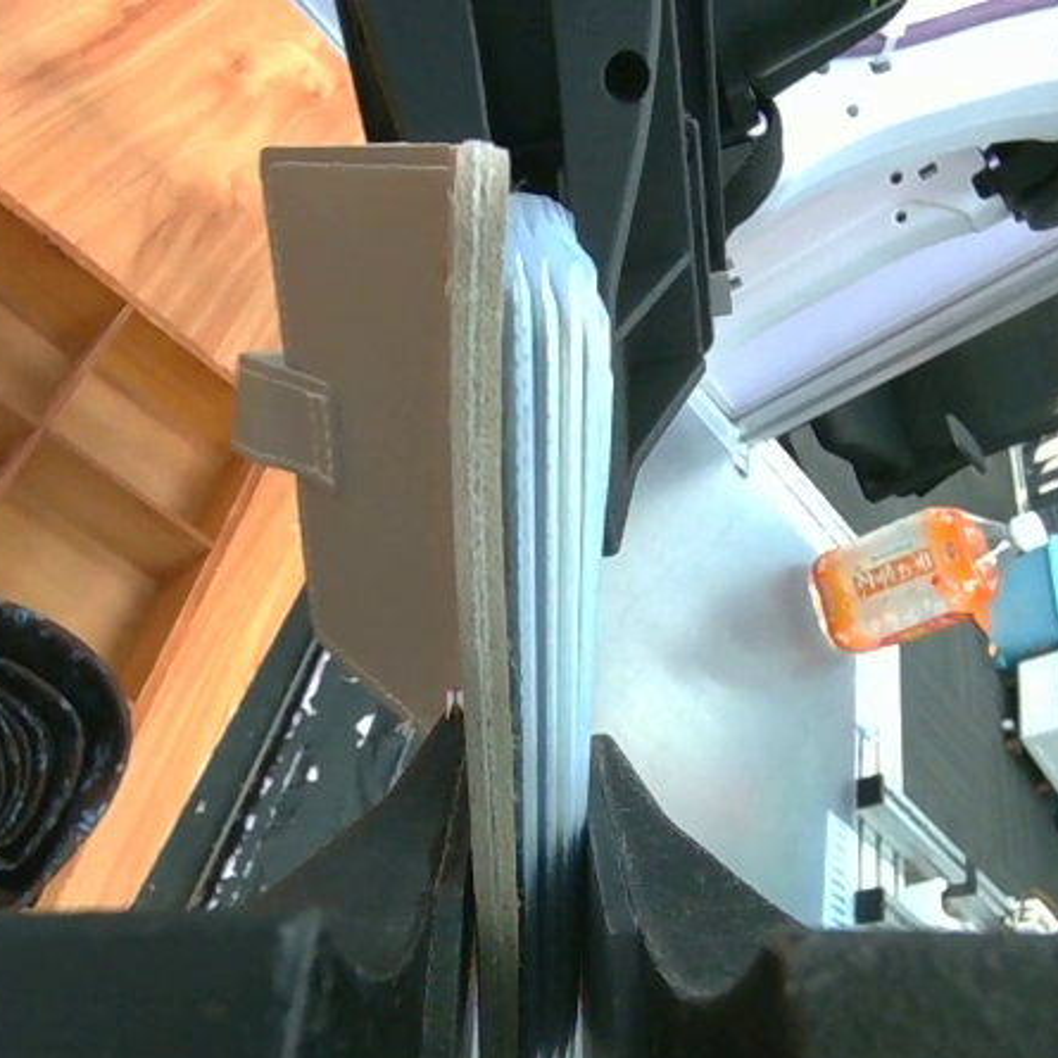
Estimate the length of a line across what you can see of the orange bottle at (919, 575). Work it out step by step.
Real size ≈ 16.2 cm
Edge pixels: (817, 595), (1004, 560)
Size in pixels = sqrt((1004 - 817)^2 + (595 - 560)^2) = 190 px
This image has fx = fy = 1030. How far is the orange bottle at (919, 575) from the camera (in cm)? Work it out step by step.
Depth = focal length * real size / size in pixels = 1030 * 16.2 / 190 = 87.8 cm
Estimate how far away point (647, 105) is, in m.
0.17
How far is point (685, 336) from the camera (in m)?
0.21
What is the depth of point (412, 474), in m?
0.15
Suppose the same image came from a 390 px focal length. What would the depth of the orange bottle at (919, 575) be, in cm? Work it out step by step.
Depth = focal length * real size / size in pixels = 390 * 16.2 / 190 = 33.3 cm
